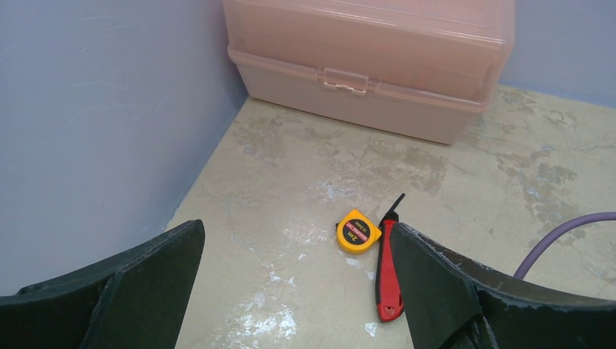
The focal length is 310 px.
Operator: Is the gripper going to be short of the peach plastic toolbox @ (383, 65) even after moving 20 inches in the direction it points? True or false?
Robot: false
Operator: Could you work out how far sideways the hand has to go to line up with the red utility knife @ (390, 307)?
Robot: right: 4.3 inches
Operator: In the left-right direction, how far is the yellow tape measure @ (358, 234) from the fingers?
Robot: right: 2.9 inches
Operator: Which direction, left or right, aligns the end effector with the peach plastic toolbox @ (383, 65)?
Robot: right
Operator: How far does the hand have to reach forward to get level with the yellow tape measure @ (358, 234)?
Robot: 6.3 inches
Operator: What is the distance between the camera and the red utility knife @ (390, 307)?
Robot: 15.9 inches
